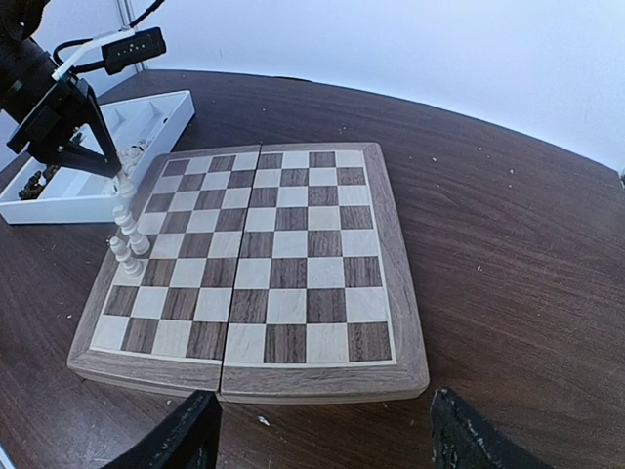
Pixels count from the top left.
From the wrist camera view, how far is the board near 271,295 from the fingertips?
a. 23 centimeters b. 16 centimeters
Answer: b.
How far forward must the end effector still travel before its fingertips draw level with the white tray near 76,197?
a. 36 centimeters b. 25 centimeters
Answer: b.
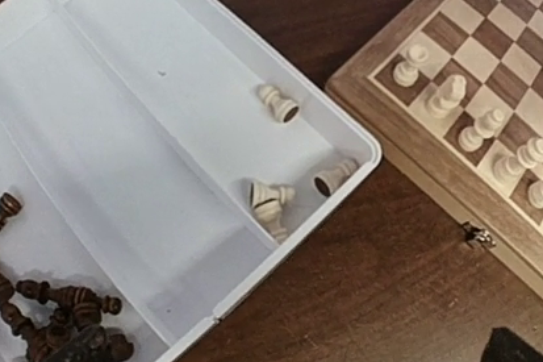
From the wrist camera view, how far is the board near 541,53 from the fingertips?
a. 56 centimeters b. 33 centimeters c. 96 centimeters d. 164 centimeters
Answer: b.
How far forward must the end effector still travel before its fingertips draw level with the white tray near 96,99?
a. 46 centimeters b. 10 centimeters c. 99 centimeters d. 21 centimeters
Answer: d.
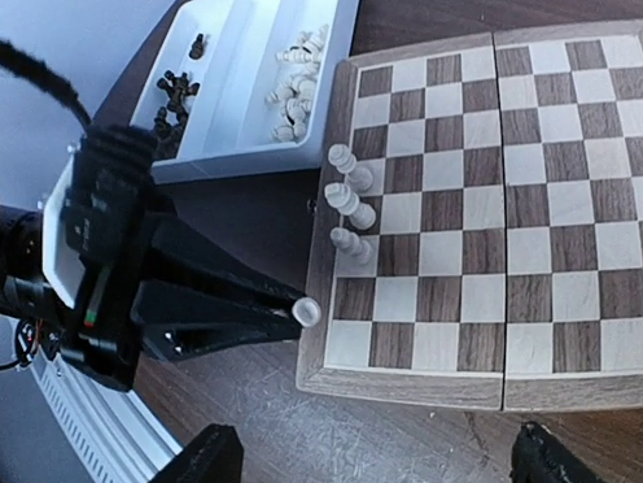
From the wrist camera view, how far is the board near 530,277 from the fingertips?
a. 37 centimeters b. 20 centimeters
Answer: b.
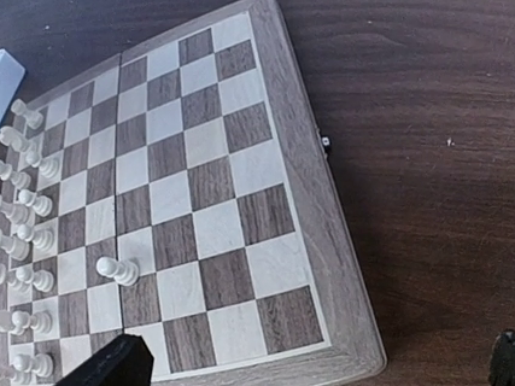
From the wrist camera view, how far is the board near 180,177 from the fingertips?
a. 18 centimeters b. 13 centimeters
Answer: a.
